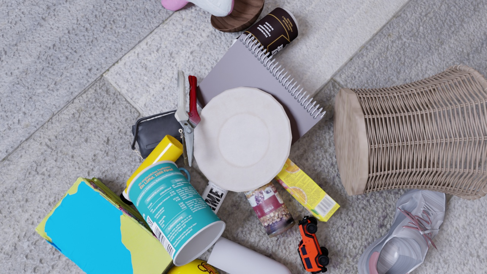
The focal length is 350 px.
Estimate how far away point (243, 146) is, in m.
0.622
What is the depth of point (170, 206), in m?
0.533
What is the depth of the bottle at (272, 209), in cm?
64.4
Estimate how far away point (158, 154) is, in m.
0.612
